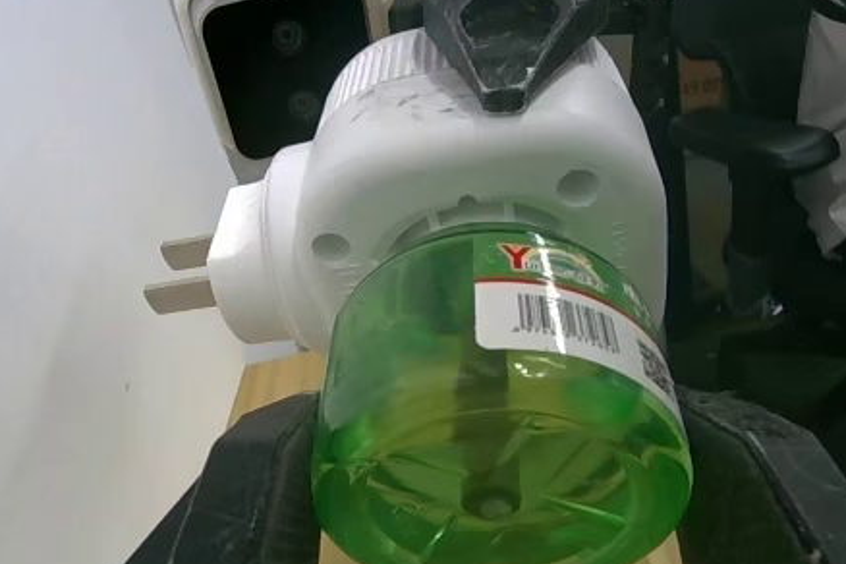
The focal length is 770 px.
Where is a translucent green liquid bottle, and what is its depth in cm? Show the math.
Pixel: (501, 451)
Opposite edges: (321, 410), (676, 410)
Size in the image = 676 − 321 = 355 px
Real size ≈ 3.9 cm
Distance from the camera = focal length × real size / size in the image = 770 × 3.9 / 355 = 8.5 cm
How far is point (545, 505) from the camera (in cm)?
8.6
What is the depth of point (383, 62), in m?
0.11
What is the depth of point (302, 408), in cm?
9.1
